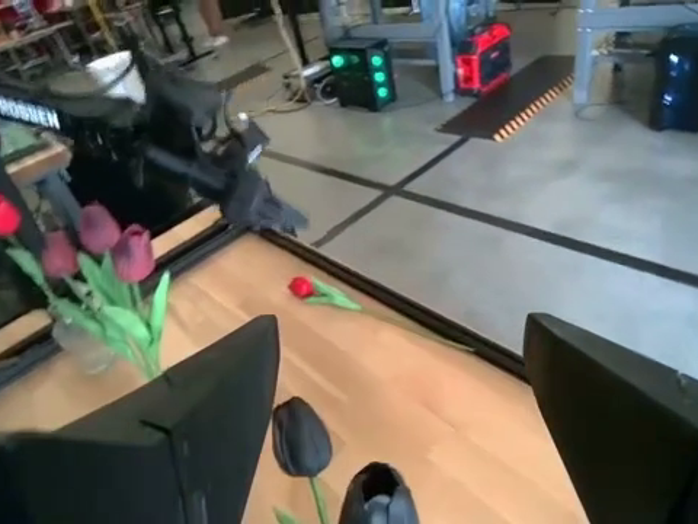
### What's the depth of the spot at (425, 50) in this frame? Use cm. Number only.
347

### What's the depth of the spot at (381, 48) in this frame? Use cm. Number only.
343

### What's the depth of the spot at (42, 176) in this frame? Use cm. Number only.
186

### What's the depth of the spot at (618, 108) in this frame? Use cm. Number only.
274

### What's the depth of the spot at (82, 189) in this frame? Use cm. Number only.
267

### What's the depth of the spot at (492, 406) in this frame? Use cm. Number only.
54

### How far off is the spot at (108, 245) from whoever took this picture? Use cm. Number only.
44

